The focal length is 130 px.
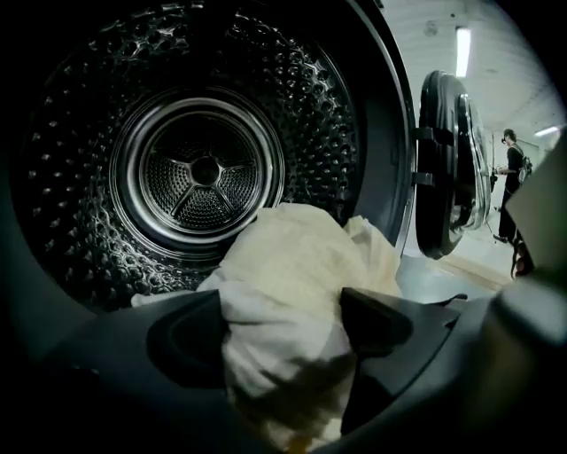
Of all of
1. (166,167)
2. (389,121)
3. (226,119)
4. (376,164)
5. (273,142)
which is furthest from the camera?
(273,142)

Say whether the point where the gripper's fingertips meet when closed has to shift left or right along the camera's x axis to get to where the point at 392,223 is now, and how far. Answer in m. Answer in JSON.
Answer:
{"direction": "right", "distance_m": 0.151}

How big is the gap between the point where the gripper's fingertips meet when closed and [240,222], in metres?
0.42

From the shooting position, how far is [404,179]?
14.8 cm

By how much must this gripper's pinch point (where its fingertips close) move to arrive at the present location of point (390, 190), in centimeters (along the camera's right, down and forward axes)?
(15.1, -10.7, 5.6)

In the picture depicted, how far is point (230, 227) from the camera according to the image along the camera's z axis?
476mm

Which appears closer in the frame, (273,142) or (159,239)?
(159,239)

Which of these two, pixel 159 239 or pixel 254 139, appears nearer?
pixel 159 239

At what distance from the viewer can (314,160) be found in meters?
0.39

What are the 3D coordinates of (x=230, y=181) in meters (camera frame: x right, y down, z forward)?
(-0.191, -0.159, 0.445)

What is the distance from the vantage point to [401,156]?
0.14 meters

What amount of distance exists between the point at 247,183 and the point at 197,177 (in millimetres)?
180

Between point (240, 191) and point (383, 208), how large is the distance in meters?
0.45

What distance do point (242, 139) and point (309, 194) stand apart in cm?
31.8

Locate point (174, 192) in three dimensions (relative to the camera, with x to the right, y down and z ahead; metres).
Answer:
(-0.344, -0.104, 0.346)

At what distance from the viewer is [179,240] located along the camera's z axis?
1.197 feet

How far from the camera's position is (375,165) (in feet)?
0.60

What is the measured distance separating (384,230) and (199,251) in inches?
19.35

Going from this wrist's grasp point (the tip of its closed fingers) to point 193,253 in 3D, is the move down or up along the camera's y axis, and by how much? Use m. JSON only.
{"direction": "down", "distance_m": 0.036}

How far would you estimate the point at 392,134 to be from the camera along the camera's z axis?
0.14 metres

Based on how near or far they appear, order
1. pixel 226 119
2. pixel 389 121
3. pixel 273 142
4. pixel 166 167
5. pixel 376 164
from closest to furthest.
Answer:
pixel 389 121
pixel 376 164
pixel 166 167
pixel 226 119
pixel 273 142

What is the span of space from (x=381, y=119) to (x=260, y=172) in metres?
0.43

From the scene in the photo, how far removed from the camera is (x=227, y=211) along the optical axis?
463 mm

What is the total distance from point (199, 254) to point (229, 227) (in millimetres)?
140

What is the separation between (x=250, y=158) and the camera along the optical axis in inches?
18.20

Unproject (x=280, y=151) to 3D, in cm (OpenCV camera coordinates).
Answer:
(-1.5, -29.2, 48.2)
